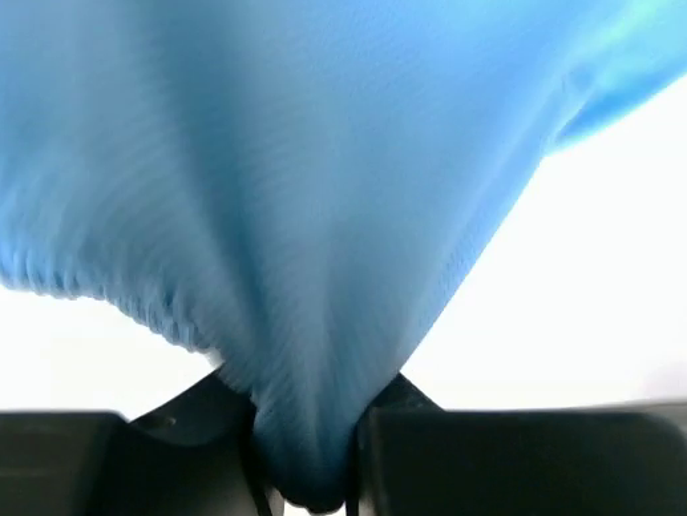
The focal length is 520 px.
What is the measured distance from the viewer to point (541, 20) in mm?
189

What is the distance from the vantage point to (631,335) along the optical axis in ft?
1.100

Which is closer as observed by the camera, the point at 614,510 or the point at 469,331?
the point at 614,510

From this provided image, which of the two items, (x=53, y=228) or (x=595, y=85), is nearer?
(x=53, y=228)

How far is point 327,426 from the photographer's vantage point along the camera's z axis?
0.091 metres

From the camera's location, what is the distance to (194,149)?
138mm

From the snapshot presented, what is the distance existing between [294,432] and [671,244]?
0.284 m

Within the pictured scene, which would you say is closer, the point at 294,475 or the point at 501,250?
the point at 294,475

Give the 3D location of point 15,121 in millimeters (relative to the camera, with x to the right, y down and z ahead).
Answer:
(-84, -35, 133)

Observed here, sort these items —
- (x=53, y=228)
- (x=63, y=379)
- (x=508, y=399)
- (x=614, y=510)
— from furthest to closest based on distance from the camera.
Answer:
(x=508, y=399) > (x=63, y=379) > (x=53, y=228) > (x=614, y=510)

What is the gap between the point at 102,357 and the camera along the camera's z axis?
0.258m

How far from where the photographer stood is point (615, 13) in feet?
0.663

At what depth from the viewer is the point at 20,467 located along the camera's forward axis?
3.6 centimetres

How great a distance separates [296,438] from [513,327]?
0.242m

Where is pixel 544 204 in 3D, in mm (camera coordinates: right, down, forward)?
(99, -27, 259)

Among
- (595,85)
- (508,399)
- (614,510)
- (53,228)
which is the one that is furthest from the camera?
(508,399)

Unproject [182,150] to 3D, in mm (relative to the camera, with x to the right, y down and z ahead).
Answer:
(-42, -28, 137)

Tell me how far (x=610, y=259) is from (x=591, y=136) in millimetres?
84

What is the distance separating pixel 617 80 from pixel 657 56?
19mm

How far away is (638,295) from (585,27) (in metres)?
0.180

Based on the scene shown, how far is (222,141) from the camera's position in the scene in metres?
0.141

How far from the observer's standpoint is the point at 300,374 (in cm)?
9.7

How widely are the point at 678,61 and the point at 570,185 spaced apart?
0.066 metres
